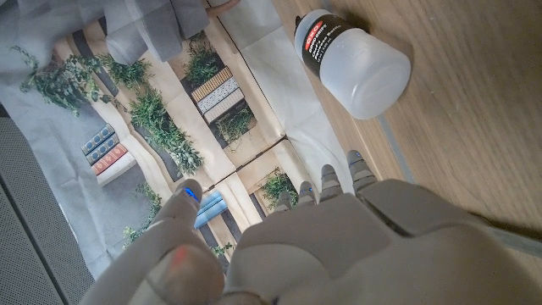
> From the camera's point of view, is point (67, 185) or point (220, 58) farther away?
point (67, 185)
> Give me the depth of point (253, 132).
54.7 cm
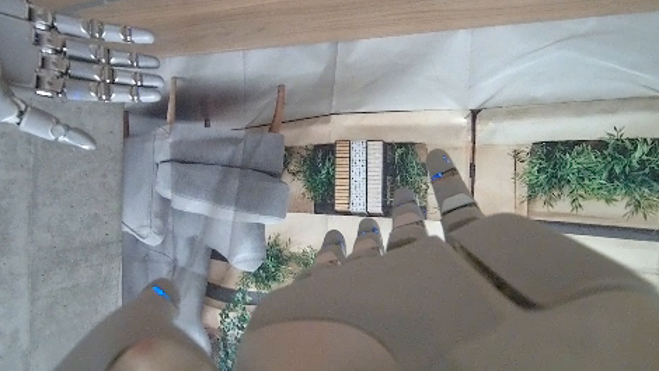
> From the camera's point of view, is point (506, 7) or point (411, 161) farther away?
point (411, 161)
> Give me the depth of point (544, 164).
50.9 cm
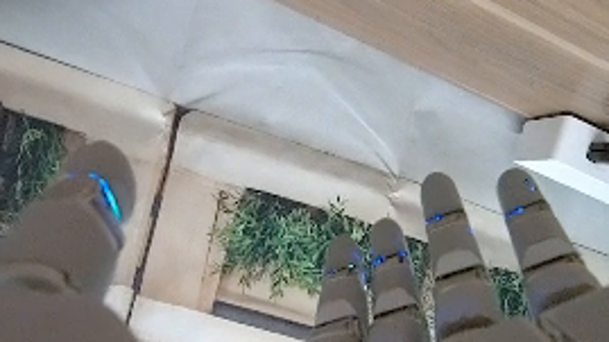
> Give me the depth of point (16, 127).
46.5 cm
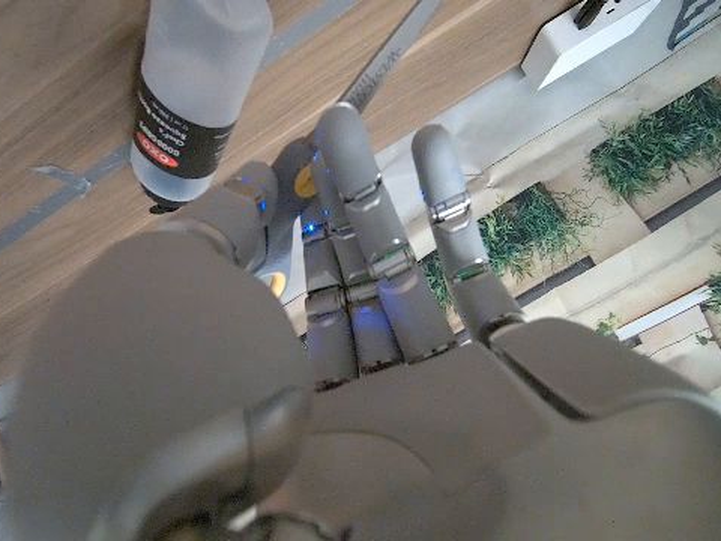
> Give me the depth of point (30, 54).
17.3 cm
